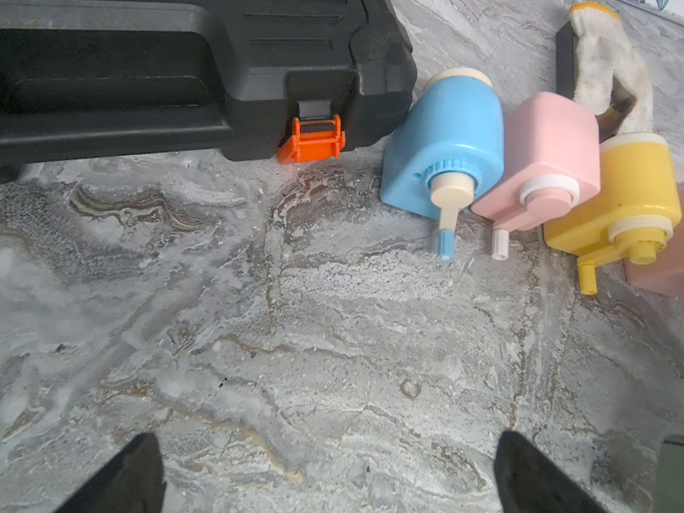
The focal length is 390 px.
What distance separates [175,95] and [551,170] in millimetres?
242

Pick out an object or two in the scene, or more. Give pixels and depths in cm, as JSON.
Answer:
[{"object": "black tool case", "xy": [81, 26], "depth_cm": 18.7}]

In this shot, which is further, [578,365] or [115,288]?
[578,365]

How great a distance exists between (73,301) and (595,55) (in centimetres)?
46.9

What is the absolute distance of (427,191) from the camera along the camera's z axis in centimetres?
26.1

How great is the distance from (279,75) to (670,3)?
0.656m

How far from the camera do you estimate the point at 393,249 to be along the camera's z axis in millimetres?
285

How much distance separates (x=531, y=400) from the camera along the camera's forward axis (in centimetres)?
28.1

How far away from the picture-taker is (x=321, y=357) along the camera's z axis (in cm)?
24.6

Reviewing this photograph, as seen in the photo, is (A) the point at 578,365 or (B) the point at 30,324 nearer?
(B) the point at 30,324

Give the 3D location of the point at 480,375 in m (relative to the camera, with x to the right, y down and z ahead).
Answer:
(0.094, 0.075, 0.275)

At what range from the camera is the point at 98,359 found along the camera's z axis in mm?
209

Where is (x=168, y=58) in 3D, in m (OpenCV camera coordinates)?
(-0.100, -0.107, 0.217)

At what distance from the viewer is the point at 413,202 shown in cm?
27.7

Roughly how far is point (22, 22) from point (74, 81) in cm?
3.6

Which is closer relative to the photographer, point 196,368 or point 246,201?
point 196,368

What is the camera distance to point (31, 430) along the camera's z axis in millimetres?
192

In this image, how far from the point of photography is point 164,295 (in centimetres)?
22.8
